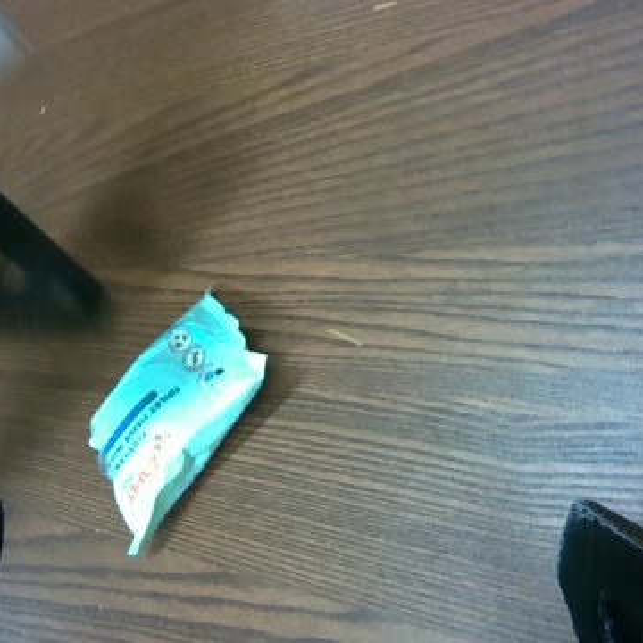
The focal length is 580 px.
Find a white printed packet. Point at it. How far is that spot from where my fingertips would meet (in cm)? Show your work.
Where the fingertips would meet: pixel (275, 531), depth ≈ 9.5 cm
White printed packet: pixel (172, 408), depth ≈ 29.0 cm
Ahead = object depth - fingertip depth = 29.0 - 9.5 = 19.5 cm
Right of the fingertips ≈ -5.2 cm
Down from the fingertips ≈ 1.0 cm
Straight-line distance = sqrt(ahead^2 + right^2 + down^2) = sqrt(19.5^2 + (-5.2)^2 + 1.0^2) = 20.2 cm
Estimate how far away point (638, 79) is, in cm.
24.9
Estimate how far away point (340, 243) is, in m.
0.305
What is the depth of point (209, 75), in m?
0.390
